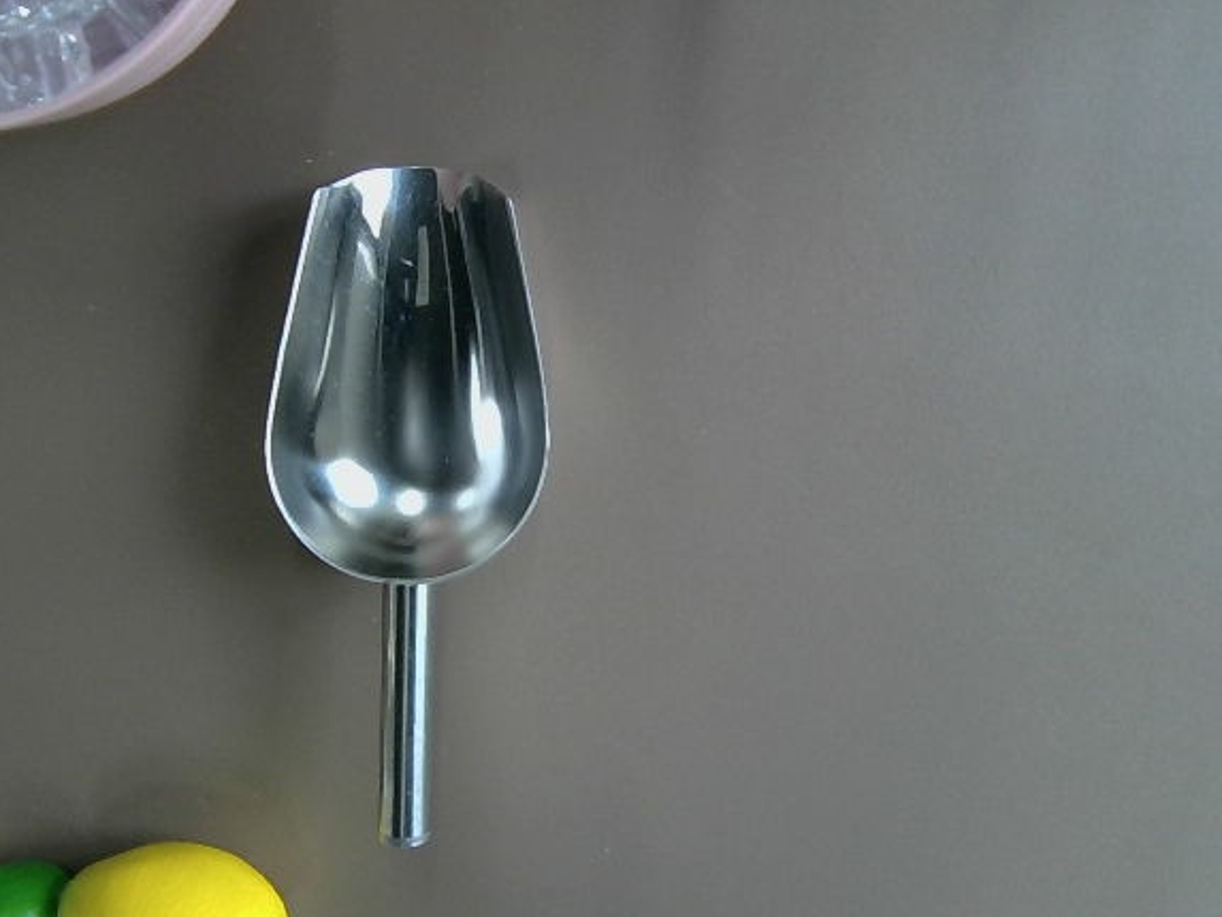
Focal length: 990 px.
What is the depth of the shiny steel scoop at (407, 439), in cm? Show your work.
Real size ≈ 24.1 cm
Opposite edges: (407, 169), (407, 845)
Size in pixels = 845 − 169 = 676 px
Distance = focal length × real size / size in pixels = 990 × 24.1 / 676 = 35.3 cm
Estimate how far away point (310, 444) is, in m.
0.347
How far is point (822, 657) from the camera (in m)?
0.397
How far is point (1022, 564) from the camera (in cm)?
39.0
